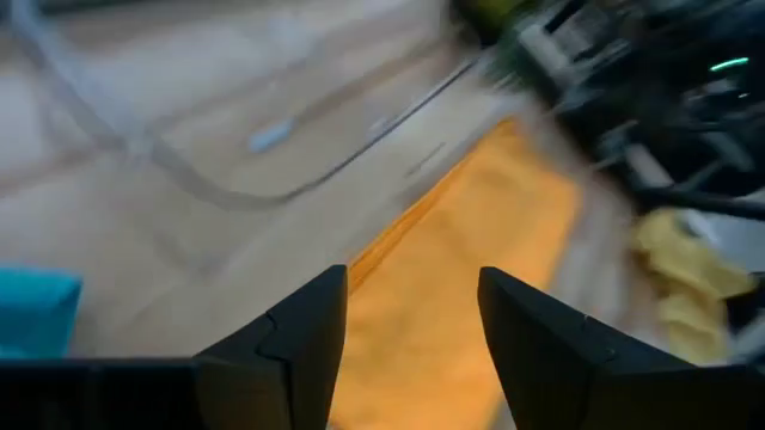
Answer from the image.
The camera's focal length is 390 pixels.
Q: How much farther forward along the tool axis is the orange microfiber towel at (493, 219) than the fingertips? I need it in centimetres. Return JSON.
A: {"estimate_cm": 28}
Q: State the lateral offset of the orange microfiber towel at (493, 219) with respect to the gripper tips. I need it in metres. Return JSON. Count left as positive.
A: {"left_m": -0.10}
